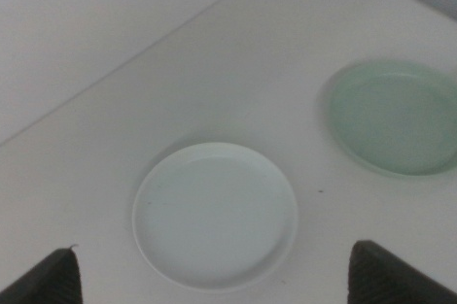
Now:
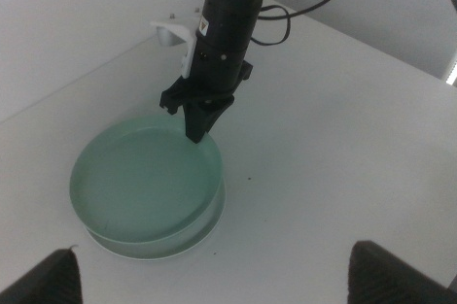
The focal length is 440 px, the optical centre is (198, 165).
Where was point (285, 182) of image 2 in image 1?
[362, 197]
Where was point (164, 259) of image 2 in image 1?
[227, 288]
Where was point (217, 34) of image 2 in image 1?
moved
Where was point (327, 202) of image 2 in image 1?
[412, 224]
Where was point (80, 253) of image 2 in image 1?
[133, 276]
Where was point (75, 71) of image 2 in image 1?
[119, 56]
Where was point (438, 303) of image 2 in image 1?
on the gripper
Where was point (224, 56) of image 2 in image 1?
moved
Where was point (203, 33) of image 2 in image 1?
moved
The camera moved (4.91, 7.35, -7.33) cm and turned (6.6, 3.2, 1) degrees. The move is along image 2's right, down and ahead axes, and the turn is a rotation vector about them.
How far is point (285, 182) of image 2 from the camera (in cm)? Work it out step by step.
In image 1: (362, 197)
Lens distortion: small
Without the rotation = (362, 197) rotated by (-6.6, -3.2, -1) degrees = (338, 245)
Parallax in y = 245 - 182 = 63 px
Pixels from centre = 245 - 165 = 80 px
Depth = (focal length × move down - pixels from centre × move ahead) / parallax = (440 × 7.35 - 80 × (-7.33)) / 63 = (3234 - (-586.4)) / 63 = 3820.4 / 63 = 60.6 cm
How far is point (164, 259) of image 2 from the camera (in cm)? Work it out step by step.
In image 1: (227, 288)
Lens distortion: small
Without the rotation = (227, 288) rotated by (-6.6, -3.2, -1) degrees = (206, 344)
Parallax in y = 344 - 259 = 85 px
Pixels from centre = 344 - 165 = 179 px
Depth = (focal length × move down - pixels from centre × move ahead) / parallax = (440 × 7.35 - 179 × (-7.33)) / 85 = (3234 - (-1312.07)) / 85 = 4546.07 / 85 = 53.5 cm
